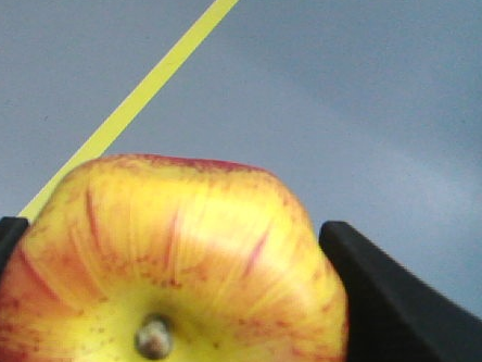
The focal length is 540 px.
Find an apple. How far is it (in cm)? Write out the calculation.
Location: (167, 279)
Edges: (1, 278), (339, 278)
Size in pixels = 339 - 1 = 338 px
Actual size: about 6.1 cm
Distance = focal length * actual size / size in pixels = 540 * 6.1 / 338 = 9.7 cm
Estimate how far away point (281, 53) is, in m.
1.461
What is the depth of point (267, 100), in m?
1.382
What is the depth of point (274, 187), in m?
0.104
